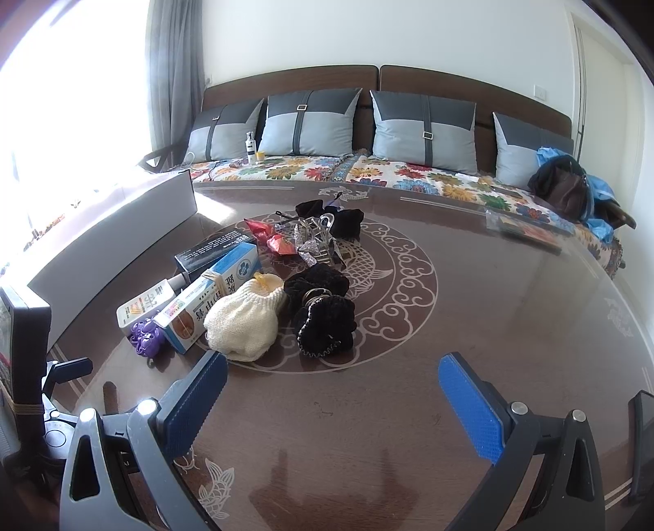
Which one is more in the foreground, pixel <239, 149> or pixel <470, 181>?
Pixel <470, 181>
Depth to pixel <119, 215>, please.
29 cm
How far would I have to move to get from pixel <239, 149> to pixel <440, 258> in a straight line?
144 cm
Is pixel <235, 156> nearer to the camera than pixel <440, 258>, or the other way round?
Pixel <440, 258>
